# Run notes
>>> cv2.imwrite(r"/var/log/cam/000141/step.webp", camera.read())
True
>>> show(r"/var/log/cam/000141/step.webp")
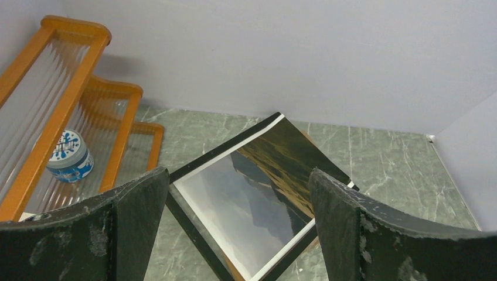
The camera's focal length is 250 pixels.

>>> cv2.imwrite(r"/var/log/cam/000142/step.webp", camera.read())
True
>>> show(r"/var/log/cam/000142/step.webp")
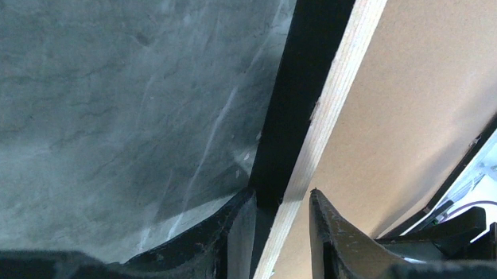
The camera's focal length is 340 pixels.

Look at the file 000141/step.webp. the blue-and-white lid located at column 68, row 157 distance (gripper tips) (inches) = 14
